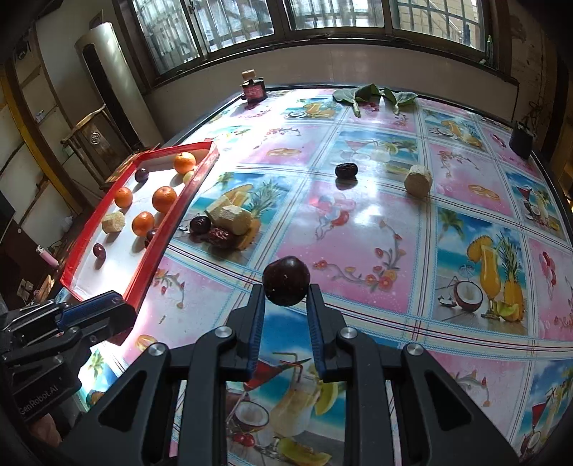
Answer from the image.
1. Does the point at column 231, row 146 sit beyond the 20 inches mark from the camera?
no
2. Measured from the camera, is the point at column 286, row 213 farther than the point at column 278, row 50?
no
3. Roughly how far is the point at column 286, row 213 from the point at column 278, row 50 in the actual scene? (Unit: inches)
about 48.8 inches
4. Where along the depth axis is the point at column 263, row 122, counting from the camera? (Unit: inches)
about 15.7 inches
